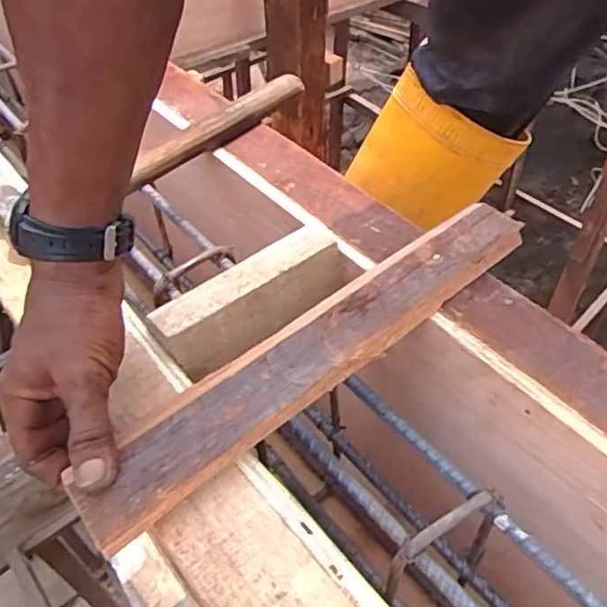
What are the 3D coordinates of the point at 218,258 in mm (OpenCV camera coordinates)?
(-77, -41, 540)

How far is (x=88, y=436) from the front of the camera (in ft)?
1.06

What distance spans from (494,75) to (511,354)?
30.0cm

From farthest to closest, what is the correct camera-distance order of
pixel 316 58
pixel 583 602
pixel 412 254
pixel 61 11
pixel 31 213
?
pixel 316 58 → pixel 412 254 → pixel 583 602 → pixel 31 213 → pixel 61 11

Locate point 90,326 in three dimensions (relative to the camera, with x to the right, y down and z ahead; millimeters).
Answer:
(-114, 12, 321)

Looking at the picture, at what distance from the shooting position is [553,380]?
37.5cm

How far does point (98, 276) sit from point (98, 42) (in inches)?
4.79

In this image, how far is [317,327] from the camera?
0.39 meters

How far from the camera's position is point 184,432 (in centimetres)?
34.6

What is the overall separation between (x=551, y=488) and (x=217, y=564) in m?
0.23

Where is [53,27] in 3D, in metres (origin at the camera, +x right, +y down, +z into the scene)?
(-0.113, -0.124, 0.264)

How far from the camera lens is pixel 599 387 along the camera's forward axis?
373 mm

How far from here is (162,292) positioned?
51.2 cm

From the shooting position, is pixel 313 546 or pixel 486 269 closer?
pixel 313 546

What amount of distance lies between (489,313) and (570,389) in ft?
0.25

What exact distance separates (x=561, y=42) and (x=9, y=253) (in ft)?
1.65

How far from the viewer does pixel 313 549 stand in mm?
320

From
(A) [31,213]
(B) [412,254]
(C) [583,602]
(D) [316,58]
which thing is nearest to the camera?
(A) [31,213]

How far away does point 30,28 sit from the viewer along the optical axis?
26.9 cm

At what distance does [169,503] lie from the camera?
1.063ft

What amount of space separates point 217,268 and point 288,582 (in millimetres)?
299

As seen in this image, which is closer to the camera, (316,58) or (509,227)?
(509,227)

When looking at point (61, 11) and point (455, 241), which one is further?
point (455, 241)
